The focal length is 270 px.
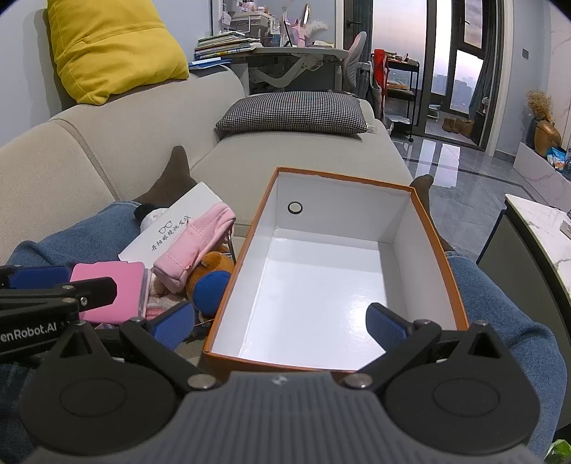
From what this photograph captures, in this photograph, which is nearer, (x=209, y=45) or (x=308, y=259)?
(x=308, y=259)

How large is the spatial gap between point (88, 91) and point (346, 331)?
0.71 m

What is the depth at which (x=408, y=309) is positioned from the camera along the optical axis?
1.066 feet

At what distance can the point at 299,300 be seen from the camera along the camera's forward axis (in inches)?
13.83

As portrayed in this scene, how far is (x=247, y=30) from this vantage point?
1.23 metres

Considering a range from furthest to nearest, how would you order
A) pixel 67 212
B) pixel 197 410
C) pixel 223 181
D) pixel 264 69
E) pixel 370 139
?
pixel 264 69, pixel 370 139, pixel 223 181, pixel 67 212, pixel 197 410

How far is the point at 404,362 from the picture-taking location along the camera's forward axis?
62 mm

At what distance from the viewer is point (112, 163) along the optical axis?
44.6cm

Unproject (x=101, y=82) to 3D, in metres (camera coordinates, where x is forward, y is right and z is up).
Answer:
(0.422, -0.432, 0.371)

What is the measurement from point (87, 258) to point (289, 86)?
1.44 meters

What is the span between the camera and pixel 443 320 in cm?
22.5

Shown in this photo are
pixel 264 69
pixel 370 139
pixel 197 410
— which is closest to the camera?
pixel 197 410

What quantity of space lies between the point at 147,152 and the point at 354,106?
0.69m

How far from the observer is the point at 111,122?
44.4 centimetres

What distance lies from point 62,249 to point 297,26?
2164mm

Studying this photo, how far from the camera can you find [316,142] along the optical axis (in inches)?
31.61

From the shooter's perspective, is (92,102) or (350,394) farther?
(92,102)

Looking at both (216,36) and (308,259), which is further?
(216,36)

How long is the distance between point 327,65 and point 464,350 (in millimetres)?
1609

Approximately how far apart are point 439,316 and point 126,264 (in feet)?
1.12

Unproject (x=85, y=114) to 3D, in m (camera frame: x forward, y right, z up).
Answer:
(0.389, -0.425, 0.268)

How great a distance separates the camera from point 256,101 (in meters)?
0.86

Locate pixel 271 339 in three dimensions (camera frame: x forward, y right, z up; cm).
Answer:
(30.5, -2.0, -11.6)
